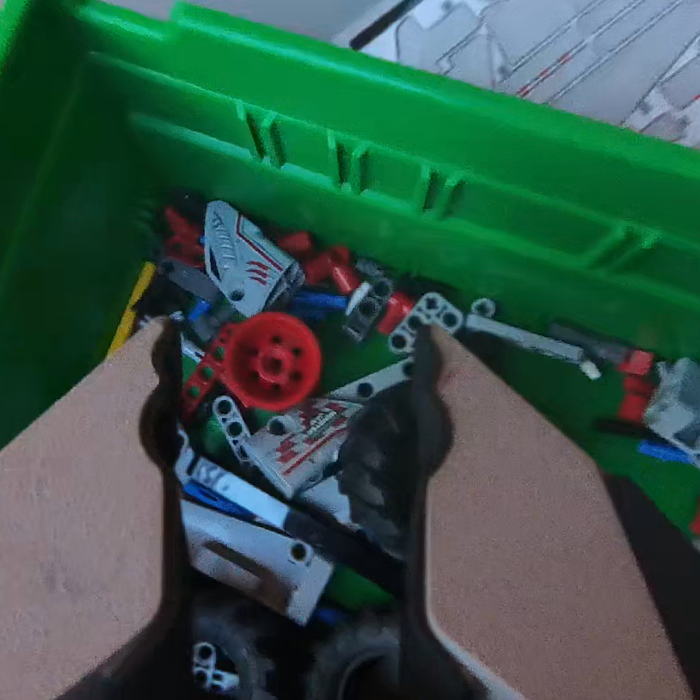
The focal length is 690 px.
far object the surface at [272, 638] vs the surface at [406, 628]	the surface at [272, 638]
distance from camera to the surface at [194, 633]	20 cm
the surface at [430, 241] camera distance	20 cm
